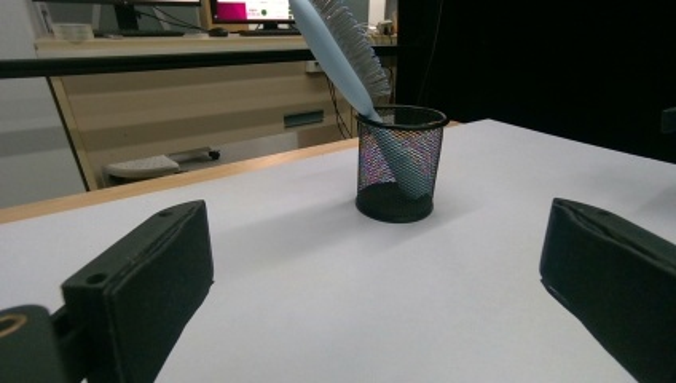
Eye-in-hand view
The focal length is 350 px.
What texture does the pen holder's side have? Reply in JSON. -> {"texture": "mesh"}
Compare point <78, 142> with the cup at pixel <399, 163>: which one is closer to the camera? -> the cup at pixel <399, 163>
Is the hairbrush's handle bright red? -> No, the hairbrush is light blue.
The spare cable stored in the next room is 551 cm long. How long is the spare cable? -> 551 cm
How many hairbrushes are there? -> There is one hairbrush.
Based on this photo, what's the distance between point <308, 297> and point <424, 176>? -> 6.3 inches
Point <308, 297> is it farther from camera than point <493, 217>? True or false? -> false
